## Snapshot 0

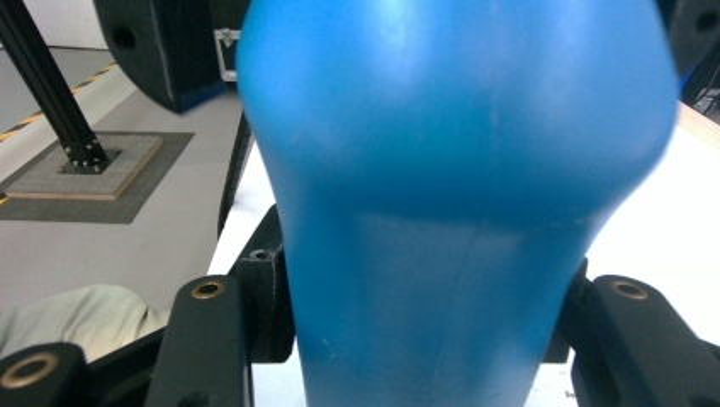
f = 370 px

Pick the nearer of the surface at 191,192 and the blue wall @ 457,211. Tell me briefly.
Should be the blue wall @ 457,211.
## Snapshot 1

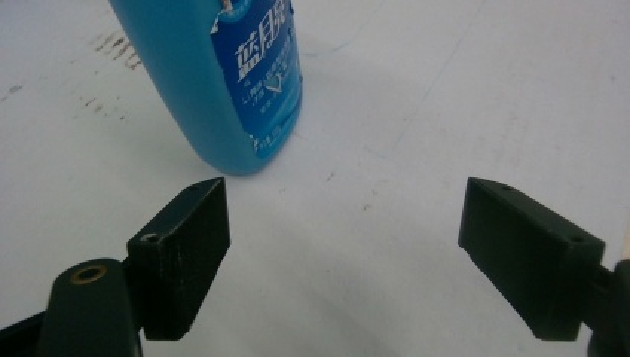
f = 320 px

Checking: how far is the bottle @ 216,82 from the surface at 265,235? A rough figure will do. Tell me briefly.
Just about 8 centimeters.
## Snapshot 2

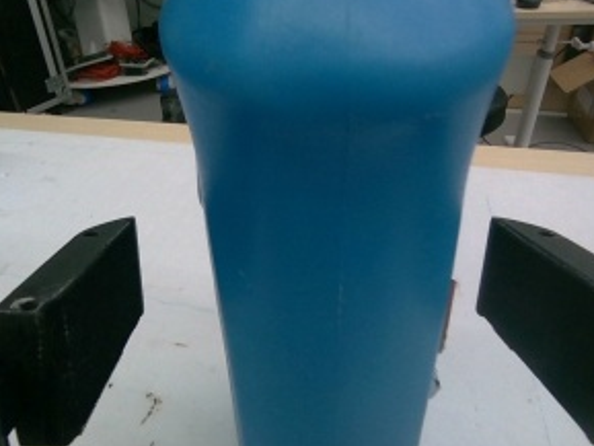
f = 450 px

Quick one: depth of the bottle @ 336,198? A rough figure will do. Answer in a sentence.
The bottle @ 336,198 sits about 6 centimeters away.
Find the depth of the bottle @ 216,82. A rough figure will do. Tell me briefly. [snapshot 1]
Close to 13 centimeters.
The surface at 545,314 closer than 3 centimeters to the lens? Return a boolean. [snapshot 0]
False
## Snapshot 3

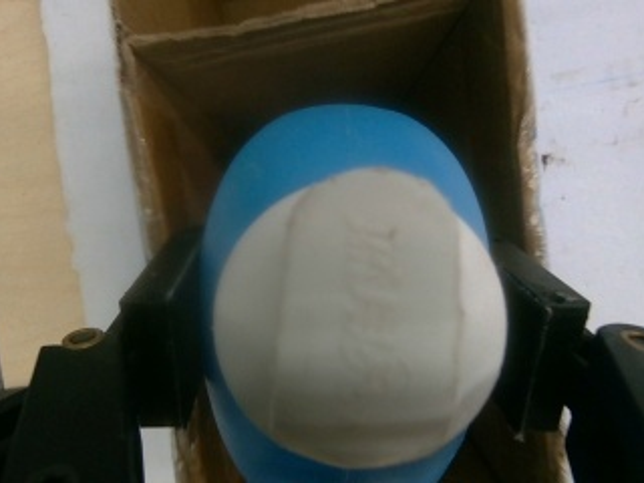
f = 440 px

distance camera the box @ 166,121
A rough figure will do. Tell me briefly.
About 13 centimeters from the camera.
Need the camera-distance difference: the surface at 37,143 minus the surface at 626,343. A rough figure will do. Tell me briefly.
About 22 centimeters further away.
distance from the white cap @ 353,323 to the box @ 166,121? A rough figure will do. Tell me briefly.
About 9 centimeters.
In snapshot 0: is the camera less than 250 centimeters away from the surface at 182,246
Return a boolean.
True
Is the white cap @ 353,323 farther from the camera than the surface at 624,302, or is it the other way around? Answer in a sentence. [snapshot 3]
I think the surface at 624,302.
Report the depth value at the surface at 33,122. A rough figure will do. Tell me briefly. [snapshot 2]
Close to 51 centimeters.
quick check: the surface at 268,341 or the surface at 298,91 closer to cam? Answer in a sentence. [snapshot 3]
The surface at 268,341 is closer to the camera.
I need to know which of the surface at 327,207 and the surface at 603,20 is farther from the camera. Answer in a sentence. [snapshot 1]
The surface at 603,20 sits farther back.
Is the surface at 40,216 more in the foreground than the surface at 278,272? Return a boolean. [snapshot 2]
False
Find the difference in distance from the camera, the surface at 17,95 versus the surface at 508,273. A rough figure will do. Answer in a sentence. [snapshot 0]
It's 195 centimeters deeper.
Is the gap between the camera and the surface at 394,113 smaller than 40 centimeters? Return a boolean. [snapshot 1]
True
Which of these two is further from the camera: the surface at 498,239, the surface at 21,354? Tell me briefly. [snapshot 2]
The surface at 498,239, I'd say.
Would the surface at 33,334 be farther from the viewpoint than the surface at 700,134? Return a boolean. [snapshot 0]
False
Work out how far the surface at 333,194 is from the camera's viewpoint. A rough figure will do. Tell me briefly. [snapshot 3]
About 7 centimeters.
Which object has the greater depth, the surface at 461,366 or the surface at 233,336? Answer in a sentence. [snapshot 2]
The surface at 461,366 lies farther out.
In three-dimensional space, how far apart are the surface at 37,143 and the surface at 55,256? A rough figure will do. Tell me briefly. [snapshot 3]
Just about 8 centimeters.
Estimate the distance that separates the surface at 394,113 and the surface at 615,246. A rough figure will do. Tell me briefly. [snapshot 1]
~13 centimeters
